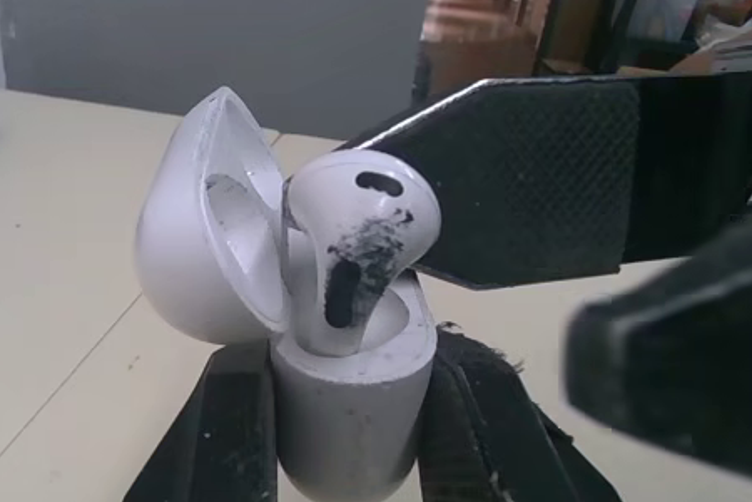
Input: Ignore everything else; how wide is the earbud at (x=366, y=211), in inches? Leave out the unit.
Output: 0.7
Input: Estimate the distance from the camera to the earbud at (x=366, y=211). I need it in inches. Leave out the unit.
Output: 2.8
